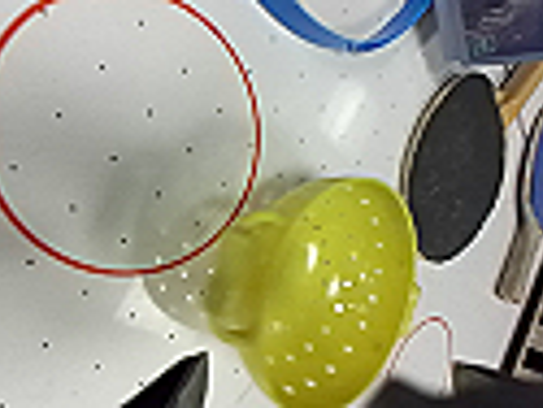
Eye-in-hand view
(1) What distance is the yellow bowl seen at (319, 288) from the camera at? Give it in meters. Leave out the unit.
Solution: 0.231
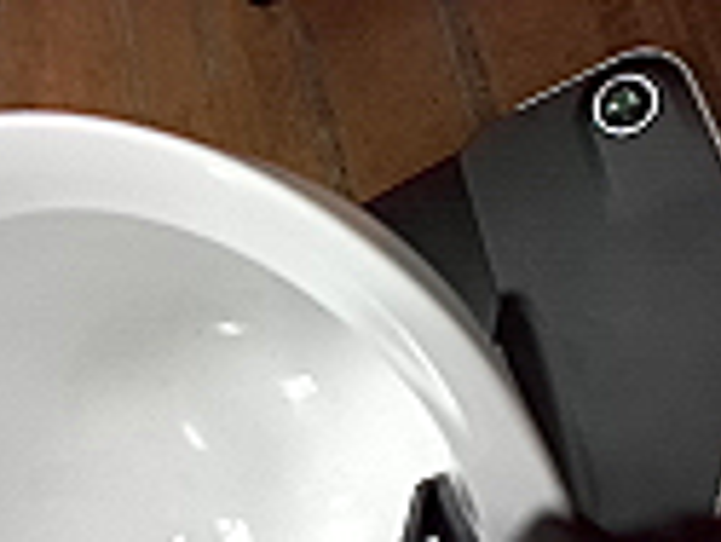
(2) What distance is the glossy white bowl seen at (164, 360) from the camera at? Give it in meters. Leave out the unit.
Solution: 0.160
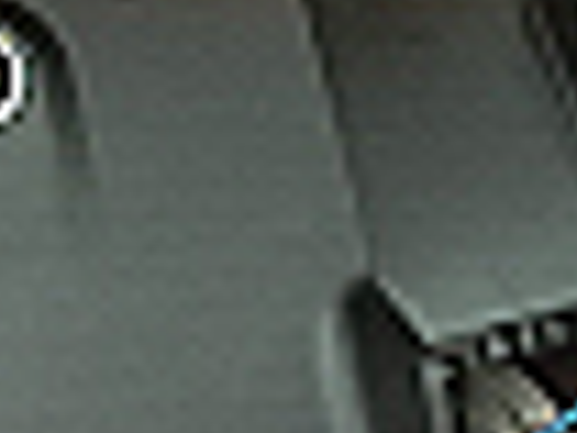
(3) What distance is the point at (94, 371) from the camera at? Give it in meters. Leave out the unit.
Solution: 0.486
